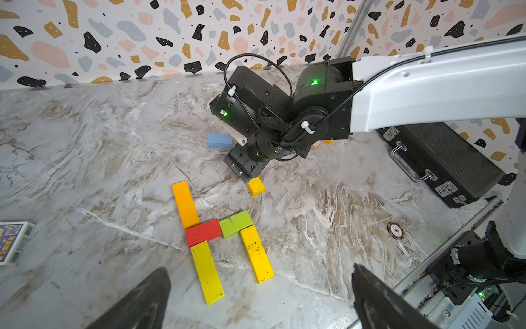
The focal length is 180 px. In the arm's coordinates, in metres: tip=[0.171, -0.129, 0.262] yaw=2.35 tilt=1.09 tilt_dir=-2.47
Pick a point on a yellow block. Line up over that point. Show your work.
Yellow block: pixel (260, 262)
Where the gripper would land: (228, 299)
Offset right in the image ≈ 0.050 m
Offset up in the image ≈ 0.051 m
Image right, in the arm's axes = (cos(yaw), sin(yaw)) = (cos(2.35), sin(2.35)) = (-0.703, 0.711)
Image up, in the arm's axes = (-sin(yaw), cos(yaw)) = (-0.711, -0.703)
Move = offset right * image right + offset up * image up = 0.050 * (-0.703, 0.711) + 0.051 * (-0.711, -0.703) = (-0.071, 0.000) m
Target = tip + move = (0.171, -0.129) + (-0.071, 0.000) = (0.100, -0.129) m
Distance to move = sqrt((-0.071)^2 + 0.000^2) = 0.071 m
Lined up to begin with (within 0.02 m)? 0.071 >= 0.02, so no
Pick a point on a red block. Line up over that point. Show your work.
Red block: pixel (207, 231)
Where the gripper would land: (228, 299)
Offset right in the image ≈ -0.049 m
Offset up in the image ≈ 0.096 m
Image right, in the arm's axes = (cos(yaw), sin(yaw)) = (cos(2.35), sin(2.35)) = (-0.703, 0.711)
Image up, in the arm's axes = (-sin(yaw), cos(yaw)) = (-0.711, -0.703)
Move = offset right * image right + offset up * image up = -0.049 * (-0.703, 0.711) + 0.096 * (-0.711, -0.703) = (-0.034, -0.102) m
Target = tip + move = (0.171, -0.129) + (-0.034, -0.102) = (0.137, -0.231) m
Distance to move = sqrt((-0.034)^2 + (-0.102)^2) = 0.108 m
Lined up to begin with (within 0.02 m)? 0.108 >= 0.02, so no
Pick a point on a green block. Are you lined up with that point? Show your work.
Green block: pixel (240, 221)
Where the gripper would land: (228, 299)
Offset right in the image ≈ 0.010 m
Offset up in the image ≈ 0.118 m
Image right, in the arm's axes = (cos(yaw), sin(yaw)) = (cos(2.35), sin(2.35)) = (-0.703, 0.711)
Image up, in the arm's axes = (-sin(yaw), cos(yaw)) = (-0.711, -0.703)
Move = offset right * image right + offset up * image up = 0.010 * (-0.703, 0.711) + 0.118 * (-0.711, -0.703) = (-0.091, -0.076) m
Target = tip + move = (0.171, -0.129) + (-0.091, -0.076) = (0.080, -0.205) m
Distance to move = sqrt((-0.091)^2 + (-0.076)^2) = 0.119 m
Lined up (within 0.02 m)? 0.119 >= 0.02, so no
